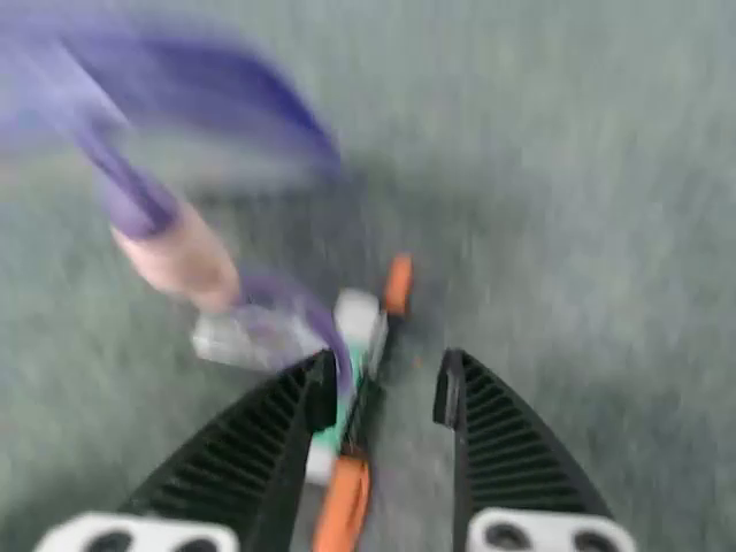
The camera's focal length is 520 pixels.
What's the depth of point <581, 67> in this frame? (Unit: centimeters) 32.3 centimeters.
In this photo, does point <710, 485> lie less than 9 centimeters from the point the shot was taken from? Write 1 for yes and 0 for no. 0
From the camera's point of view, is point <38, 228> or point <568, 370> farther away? Point <38, 228>.
